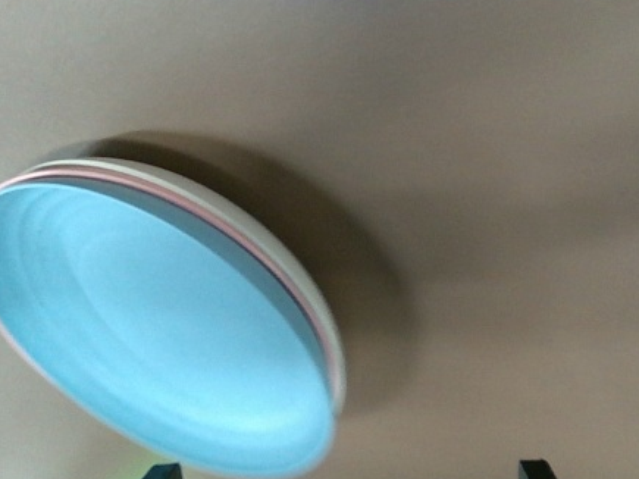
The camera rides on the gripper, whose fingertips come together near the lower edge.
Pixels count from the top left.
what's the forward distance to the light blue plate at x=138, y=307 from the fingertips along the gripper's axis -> 0.151 metres
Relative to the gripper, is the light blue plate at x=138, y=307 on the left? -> yes
